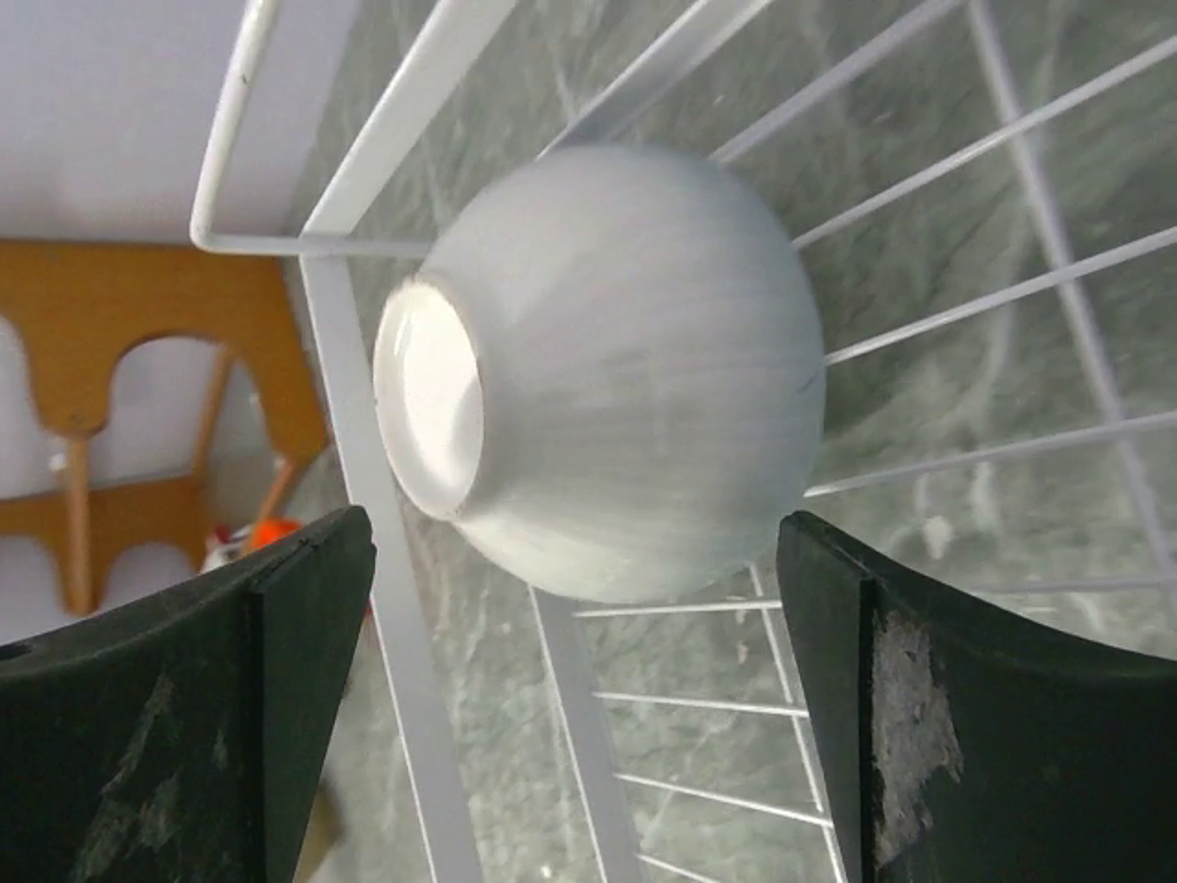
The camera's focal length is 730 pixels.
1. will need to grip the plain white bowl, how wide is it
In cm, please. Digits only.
10.5
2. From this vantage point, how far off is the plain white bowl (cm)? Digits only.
13.6
